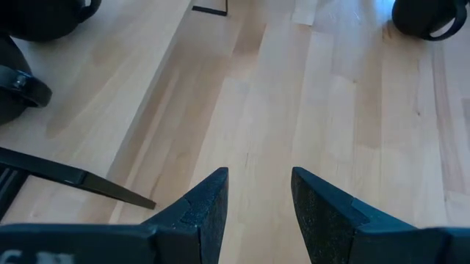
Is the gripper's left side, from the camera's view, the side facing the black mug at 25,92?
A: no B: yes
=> B
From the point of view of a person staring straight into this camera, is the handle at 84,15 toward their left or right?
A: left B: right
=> B
